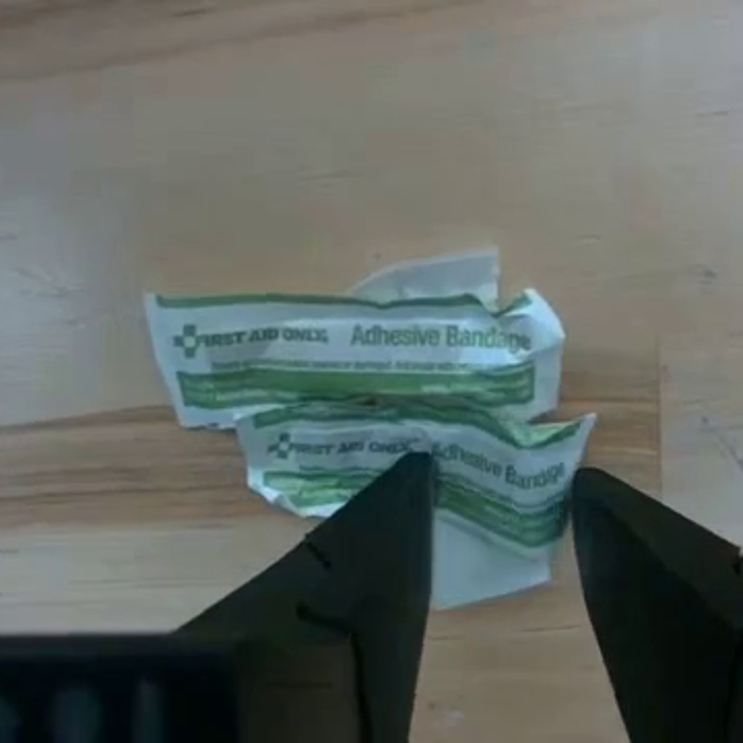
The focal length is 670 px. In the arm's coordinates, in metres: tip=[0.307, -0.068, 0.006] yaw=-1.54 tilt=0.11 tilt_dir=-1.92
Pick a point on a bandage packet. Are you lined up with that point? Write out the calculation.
Bandage packet: at (483, 481)
Going straight down, the gripper lands at: (498, 493)
Gap right in the image ≈ -0.003 m
Gap up in the image ≈ 0.004 m
Image right, in the arm's axes = (cos(yaw), sin(yaw)) = (cos(-1.54), sin(-1.54)) = (0.031, -1.000)
Image up, in the arm's axes = (-sin(yaw), cos(yaw)) = (1.000, 0.031)
Move = gap right × image right + gap up × image up = -0.003 × (0.031, -1.000) + 0.004 × (1.000, 0.031) = (0.004, 0.003) m
Target = tip + move = (0.307, -0.068) + (0.004, 0.003) = (0.311, -0.065) m
Distance to move = √(0.004² + 0.003²) = 0.005 m
Lined up (within 0.02 m)? 0.005 < 0.02, so yes
